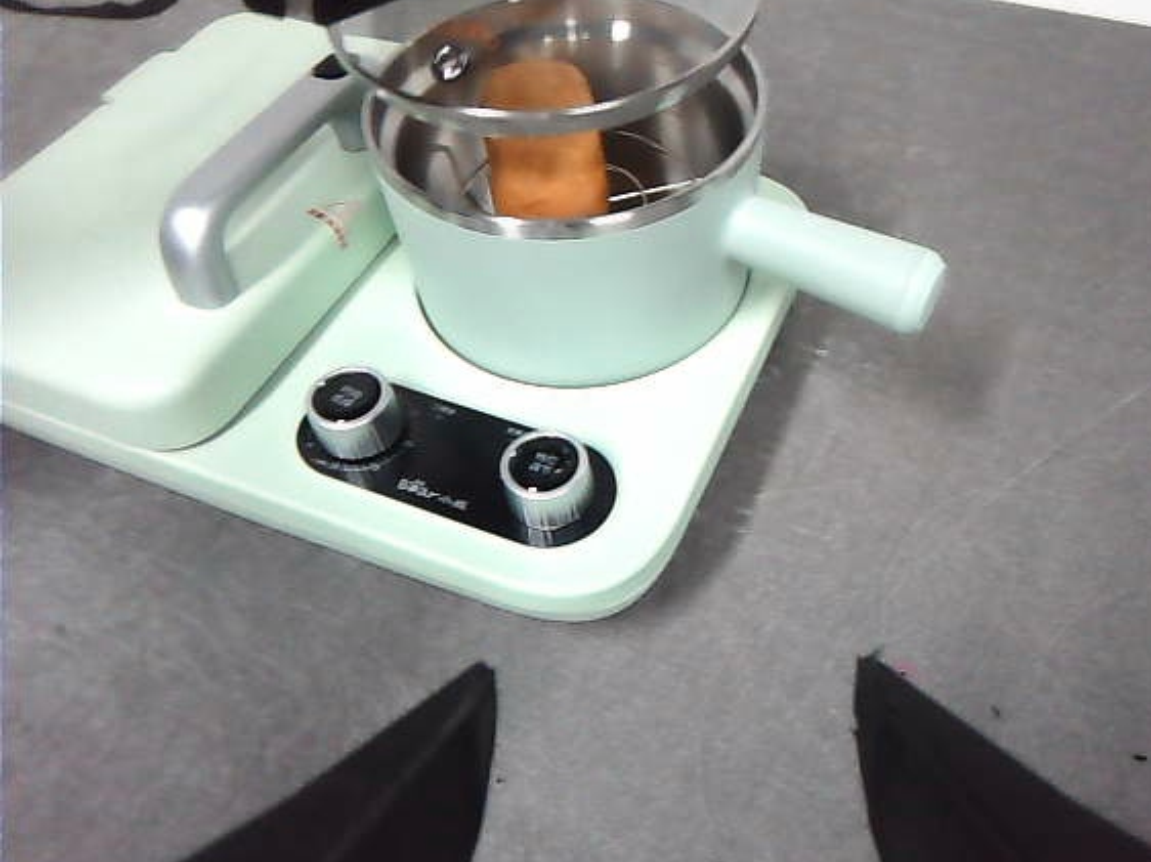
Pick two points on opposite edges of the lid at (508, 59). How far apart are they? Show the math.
Real size ~ 14.2 cm
Edges: (345, 59), (728, 59)
Size in the image = 728 - 345 = 383 px
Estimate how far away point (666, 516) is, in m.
0.351
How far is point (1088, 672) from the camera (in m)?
0.369
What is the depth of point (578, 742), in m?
0.356
